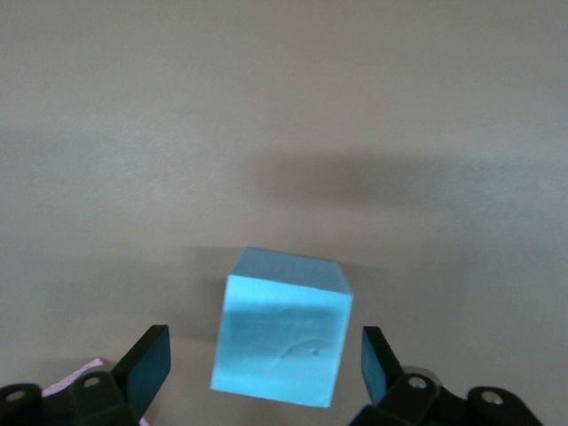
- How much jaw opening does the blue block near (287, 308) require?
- Just about 6.0 cm.
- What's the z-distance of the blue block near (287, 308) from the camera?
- About 16.5 cm.
